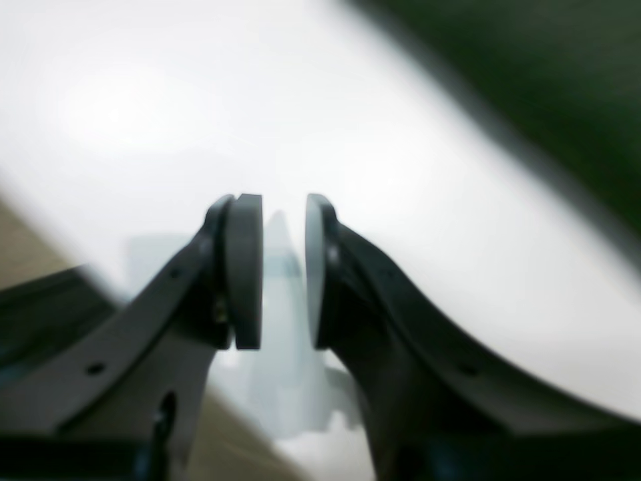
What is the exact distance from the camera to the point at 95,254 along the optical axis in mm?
150

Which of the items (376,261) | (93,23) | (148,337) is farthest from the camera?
(93,23)

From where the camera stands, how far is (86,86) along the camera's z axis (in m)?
0.14

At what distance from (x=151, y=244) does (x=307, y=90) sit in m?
0.09

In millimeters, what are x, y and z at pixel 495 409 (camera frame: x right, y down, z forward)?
(23, 22, 49)

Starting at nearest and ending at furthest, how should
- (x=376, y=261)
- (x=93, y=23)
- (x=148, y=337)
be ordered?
(x=148, y=337) → (x=376, y=261) → (x=93, y=23)

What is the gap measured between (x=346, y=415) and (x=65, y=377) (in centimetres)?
13.1

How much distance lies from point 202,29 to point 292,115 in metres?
0.05

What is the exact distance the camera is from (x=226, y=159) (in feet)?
0.49

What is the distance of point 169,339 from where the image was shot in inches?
2.62

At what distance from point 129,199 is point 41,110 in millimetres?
51

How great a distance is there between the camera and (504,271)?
6.18 inches

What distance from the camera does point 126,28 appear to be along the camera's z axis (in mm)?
145

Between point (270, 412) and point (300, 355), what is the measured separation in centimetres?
2.9

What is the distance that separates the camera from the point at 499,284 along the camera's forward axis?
0.517 ft

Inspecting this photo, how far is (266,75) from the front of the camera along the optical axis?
0.486ft

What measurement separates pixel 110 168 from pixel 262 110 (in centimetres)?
6.8

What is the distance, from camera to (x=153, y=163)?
0.15m

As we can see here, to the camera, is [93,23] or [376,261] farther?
[93,23]

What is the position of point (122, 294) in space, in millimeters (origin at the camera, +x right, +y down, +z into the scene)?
(-84, 23, 151)

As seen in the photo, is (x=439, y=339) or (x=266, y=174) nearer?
(x=439, y=339)

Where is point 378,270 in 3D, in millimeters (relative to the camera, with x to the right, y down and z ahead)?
(13, 7, 84)
